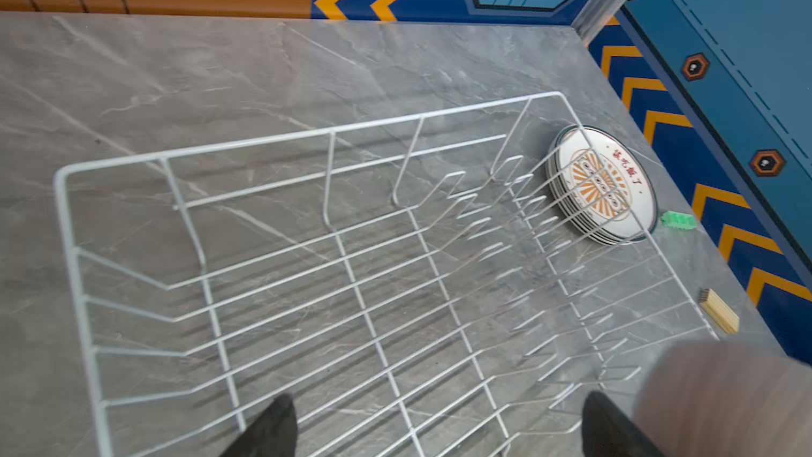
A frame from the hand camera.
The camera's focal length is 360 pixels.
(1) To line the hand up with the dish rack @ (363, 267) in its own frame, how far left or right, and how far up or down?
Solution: left by 76mm, down by 126mm
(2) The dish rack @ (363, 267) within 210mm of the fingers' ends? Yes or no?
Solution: no
